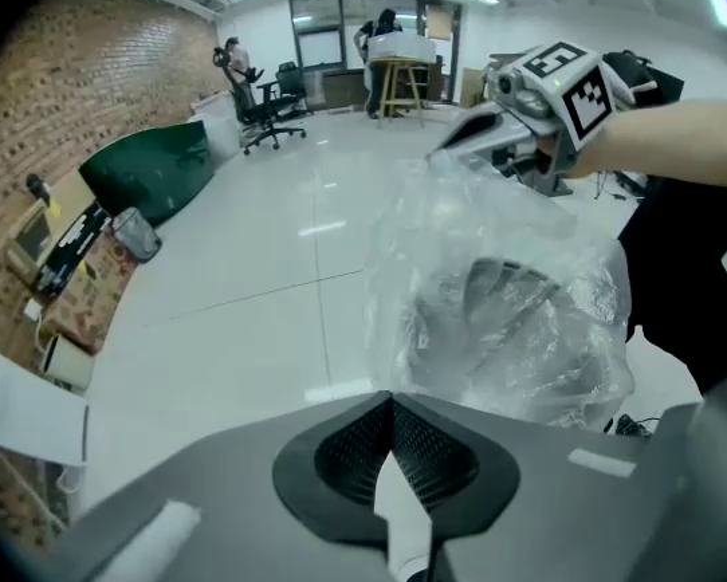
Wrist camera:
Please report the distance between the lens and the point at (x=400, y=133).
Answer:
The point at (x=400, y=133) sits about 1642 mm away.
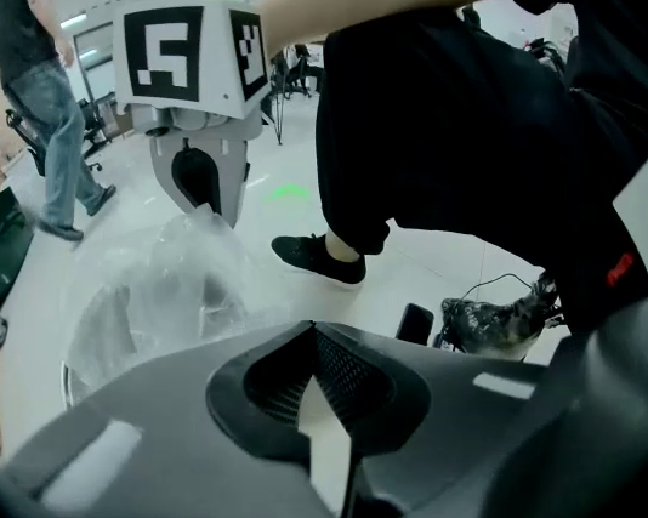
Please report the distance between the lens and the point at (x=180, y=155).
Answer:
The point at (x=180, y=155) sits about 113 mm away.
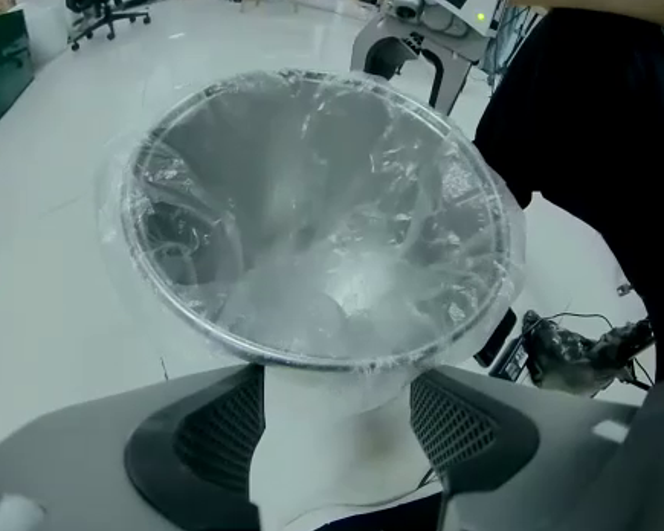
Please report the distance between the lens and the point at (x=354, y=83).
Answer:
The point at (x=354, y=83) sits about 183 mm away.
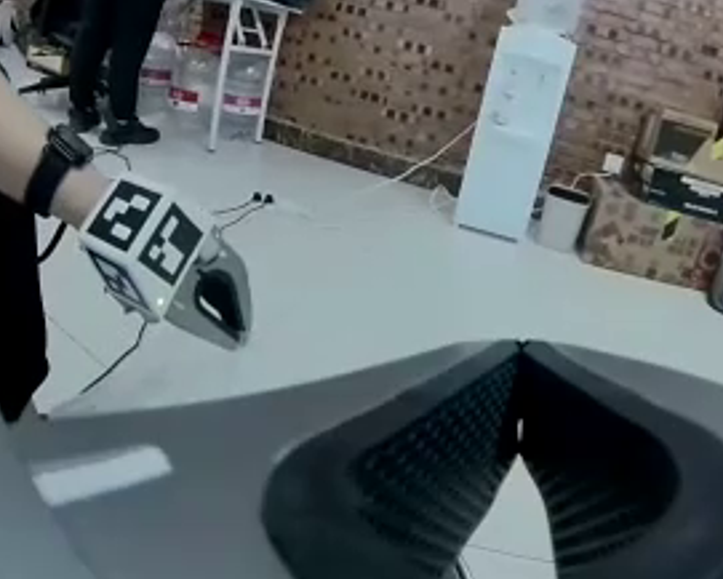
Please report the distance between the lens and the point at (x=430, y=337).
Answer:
The point at (x=430, y=337) sits about 1024 mm away.
